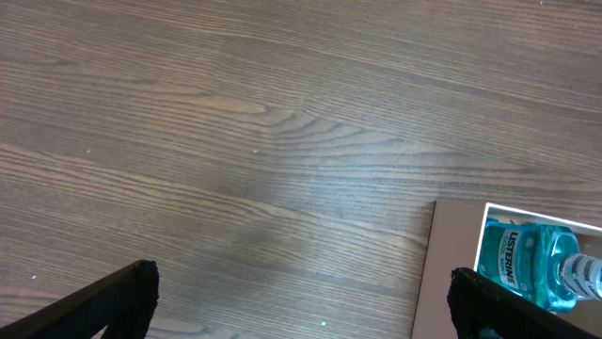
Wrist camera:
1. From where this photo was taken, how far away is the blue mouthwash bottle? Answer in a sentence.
I'd say 271 millimeters.
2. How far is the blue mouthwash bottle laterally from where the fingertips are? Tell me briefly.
About 207 millimeters right, I think.
